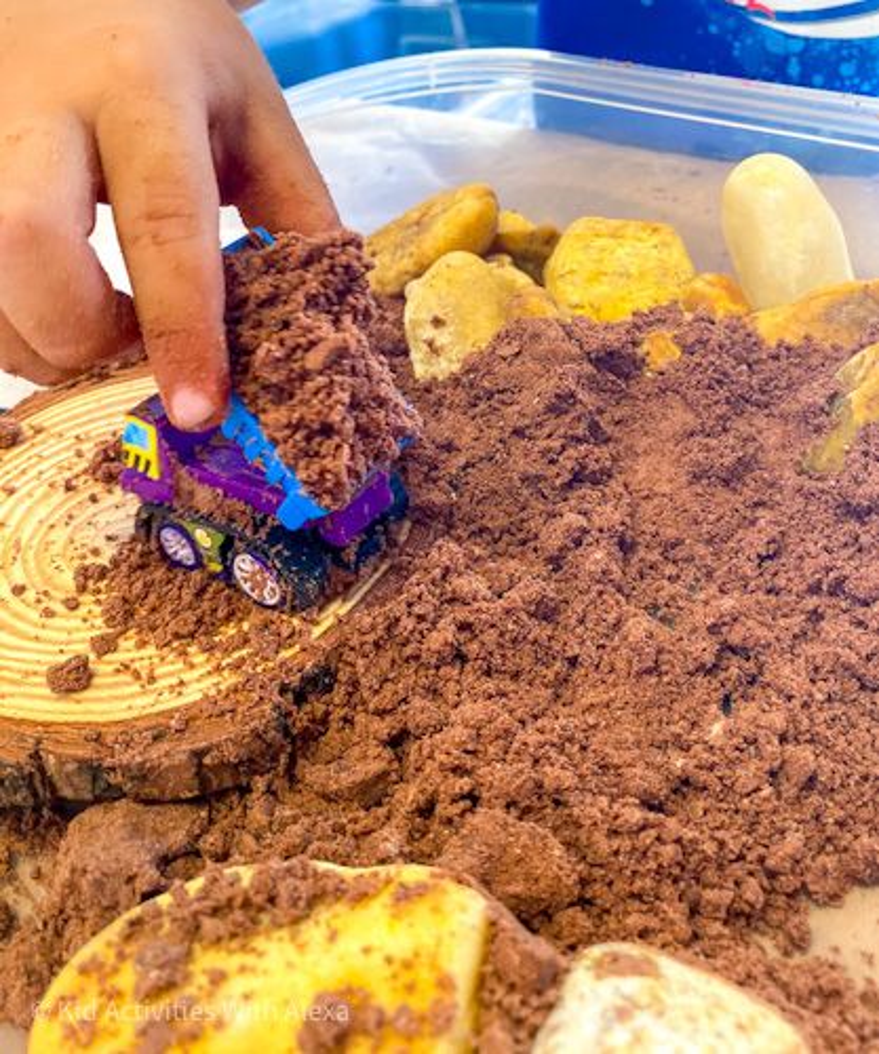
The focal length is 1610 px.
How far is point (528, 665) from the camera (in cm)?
30.2
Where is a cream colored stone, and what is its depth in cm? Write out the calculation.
Location: (780, 232)
Endpoints: (751, 157), (804, 294)
Size in the image = sqrt((804 - 751)**2 + (294 - 157)**2) = 147 px
Actual size ~ 3.6 cm
Depth = focal length * actual size / size in the image = 1610 * 3.6 / 147 = 39.4 cm
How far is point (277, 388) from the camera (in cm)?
27.6
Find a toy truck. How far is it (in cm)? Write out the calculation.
Location: (268, 496)
Endpoints: (125, 445), (365, 559)
Size in the image = sqrt((365 - 125)**2 + (559 - 445)**2) = 266 px
Actual size ~ 5.0 cm
Depth = focal length * actual size / size in the image = 1610 * 5.0 / 266 = 30.3 cm
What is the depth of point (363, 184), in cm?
52.0
